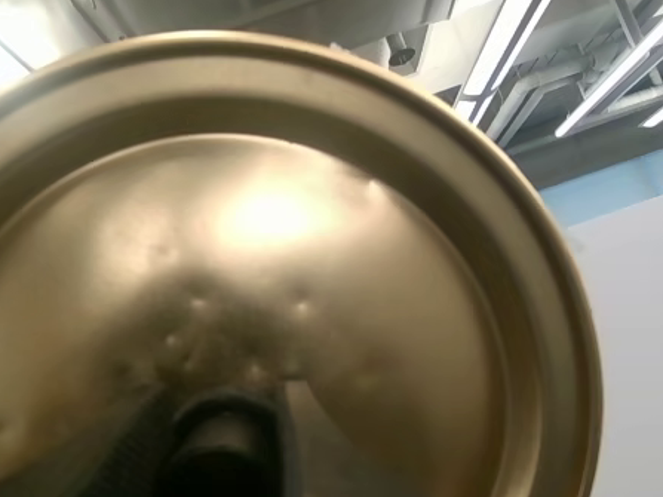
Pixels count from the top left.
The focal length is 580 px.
Query: Please tell me the depth of point (617, 387) as seen from the camera. Use a full sentence.
Result: From the lens, point (617, 387) is about 45cm away.
Query: I'd like the distance from the camera to point (629, 174). Use a full sentence.
Result: The distance from the camera to point (629, 174) is 419cm.
Query: If I'm looking through this camera, how far away is point (591, 183)? Use a full sentence.
Result: The depth of point (591, 183) is 421cm.
Query: Tell me the distance between the camera and point (656, 330). Use a full sentence.
Result: Looking through the camera, point (656, 330) is about 45cm away.
Query: What's the distance to point (619, 94) from the camera position? Use a full sentence.
Result: From the lens, point (619, 94) is about 377cm away.
Query: In three-dimensional space, how far apart are point (617, 387) and point (629, 174)? Use a full sentence.
Result: The distance from point (617, 387) to point (629, 174) is 422cm.
Query: Depth to point (232, 8), please. Use a full sentence.
Result: In camera coordinates, point (232, 8) has a depth of 209cm.
Query: Measure the straight-line distance from point (656, 330) to point (619, 94). Use a full sentence.
Result: From point (656, 330) to point (619, 94) it is 381cm.
